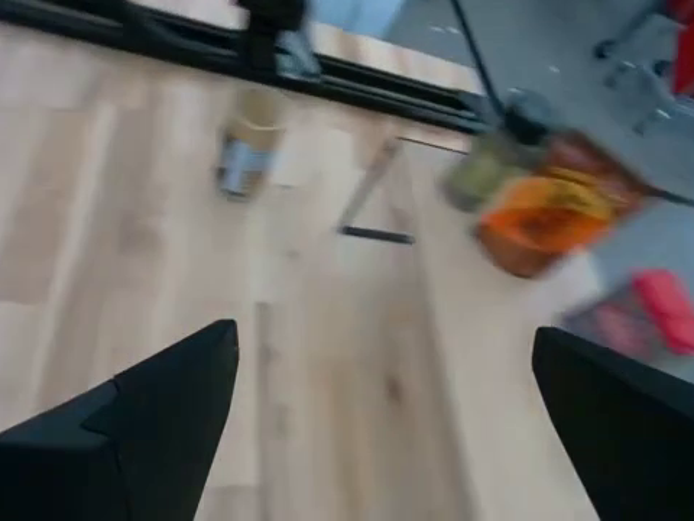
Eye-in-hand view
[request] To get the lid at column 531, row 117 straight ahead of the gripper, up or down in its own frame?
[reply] Up.
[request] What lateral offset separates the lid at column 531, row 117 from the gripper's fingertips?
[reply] Right by 12.7 cm.
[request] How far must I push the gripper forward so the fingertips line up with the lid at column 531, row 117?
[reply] About 26.5 cm.
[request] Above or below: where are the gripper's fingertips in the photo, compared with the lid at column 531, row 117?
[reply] Below.
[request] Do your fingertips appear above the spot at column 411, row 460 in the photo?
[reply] Yes.
